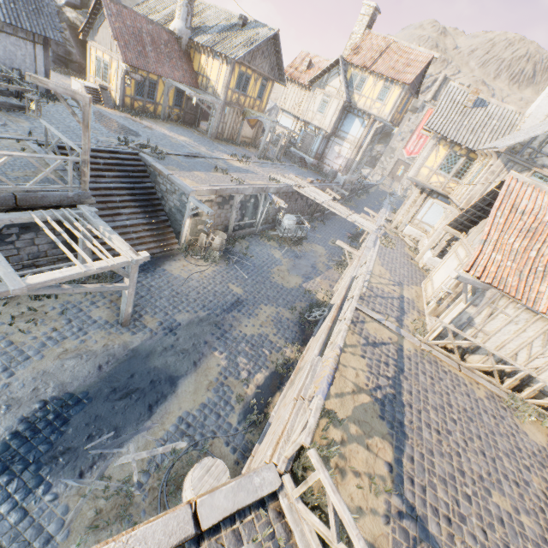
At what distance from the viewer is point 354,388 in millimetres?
7023

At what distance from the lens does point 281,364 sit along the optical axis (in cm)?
1090

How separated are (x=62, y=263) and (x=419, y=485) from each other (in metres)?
12.5

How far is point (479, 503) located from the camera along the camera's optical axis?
5785mm

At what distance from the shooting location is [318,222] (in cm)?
2738

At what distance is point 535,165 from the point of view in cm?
1346

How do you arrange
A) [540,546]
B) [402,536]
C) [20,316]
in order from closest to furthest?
[402,536]
[540,546]
[20,316]

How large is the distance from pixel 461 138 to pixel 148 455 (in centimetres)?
2272

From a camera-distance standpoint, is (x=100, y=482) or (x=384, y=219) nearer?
(x=100, y=482)

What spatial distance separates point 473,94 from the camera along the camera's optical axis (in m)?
17.6

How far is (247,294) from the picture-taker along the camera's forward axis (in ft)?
45.2

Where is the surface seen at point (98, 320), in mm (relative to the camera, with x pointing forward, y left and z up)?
(9492, 6066, -1617)

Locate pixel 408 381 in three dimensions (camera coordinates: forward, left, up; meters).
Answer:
(8.05, -3.96, -3.16)

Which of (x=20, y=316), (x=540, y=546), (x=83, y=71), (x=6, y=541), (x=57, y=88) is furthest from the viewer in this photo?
(x=83, y=71)

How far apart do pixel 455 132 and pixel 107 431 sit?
76.2 ft

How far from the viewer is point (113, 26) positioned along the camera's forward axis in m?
17.3

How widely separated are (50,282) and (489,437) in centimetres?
1200

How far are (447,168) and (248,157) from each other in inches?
567

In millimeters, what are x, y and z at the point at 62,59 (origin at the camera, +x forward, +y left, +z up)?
(22031, 16971, 17246)

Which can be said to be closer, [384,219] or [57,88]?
[57,88]

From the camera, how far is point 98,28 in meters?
18.3

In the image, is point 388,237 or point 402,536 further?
point 388,237

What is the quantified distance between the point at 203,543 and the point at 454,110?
24.0 m
